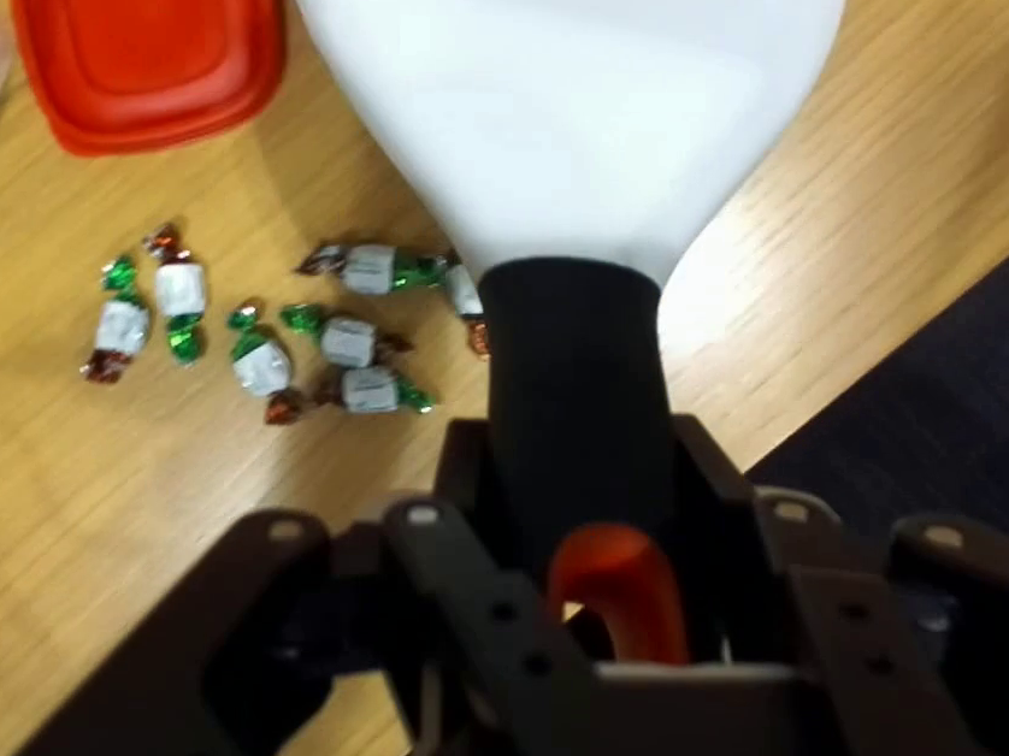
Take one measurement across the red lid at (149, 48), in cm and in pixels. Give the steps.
Real size ~ 11.7 cm
Edge pixels: (18, 48), (285, 48)
Size in pixels = 285 - 18 = 267 px
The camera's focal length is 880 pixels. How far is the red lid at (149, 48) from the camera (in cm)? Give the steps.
Distance from the camera = focal length * real size / size in pixels = 880 * 11.7 / 267 = 38.6 cm
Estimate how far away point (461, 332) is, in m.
0.394
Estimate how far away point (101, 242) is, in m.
0.399
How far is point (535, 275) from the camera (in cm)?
16.5
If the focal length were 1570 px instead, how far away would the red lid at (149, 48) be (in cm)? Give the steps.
Distance from the camera = focal length * real size / size in pixels = 1570 * 11.7 / 267 = 68.8 cm
